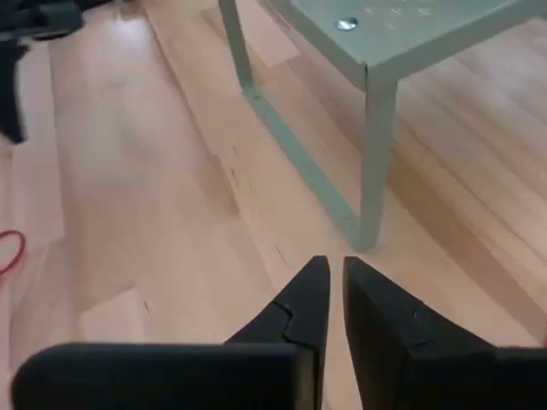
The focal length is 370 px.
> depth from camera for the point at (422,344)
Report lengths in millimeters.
~58 millimetres
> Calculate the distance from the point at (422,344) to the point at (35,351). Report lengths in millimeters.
~298 millimetres
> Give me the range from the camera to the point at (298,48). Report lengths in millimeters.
~413 millimetres
